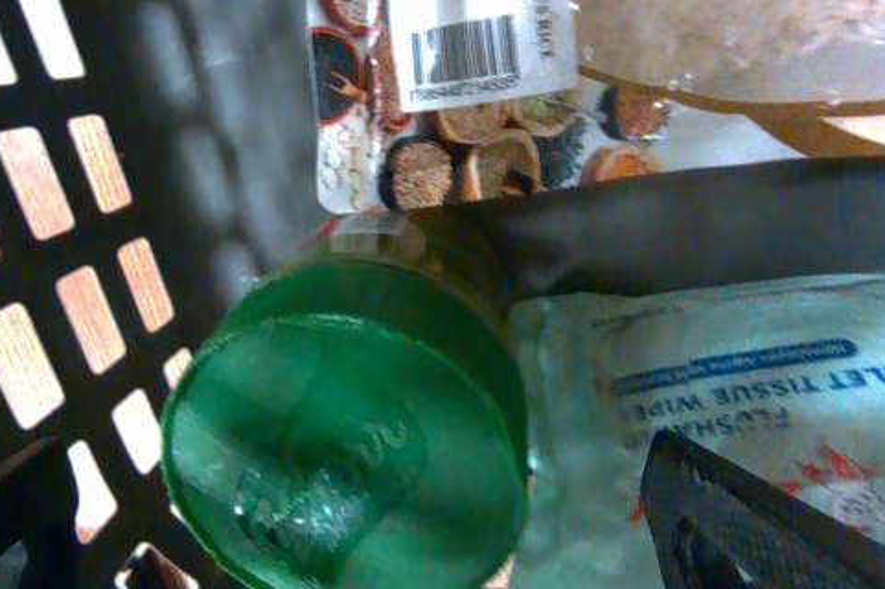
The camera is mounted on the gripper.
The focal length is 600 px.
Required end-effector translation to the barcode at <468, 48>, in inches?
1 in to the right / 2 in up / 2 in forward
